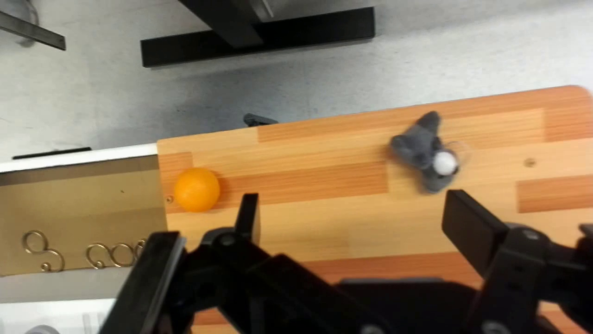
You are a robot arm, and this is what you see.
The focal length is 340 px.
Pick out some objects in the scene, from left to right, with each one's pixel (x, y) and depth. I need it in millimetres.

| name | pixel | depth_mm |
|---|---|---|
| black metal stand | [19, 23] | 363 |
| brass hook | [45, 266] | 482 |
| orange ball | [196, 189] | 321 |
| black metal stand | [232, 34] | 722 |
| black metal stand | [251, 120] | 473 |
| gray plush toy | [420, 147] | 276 |

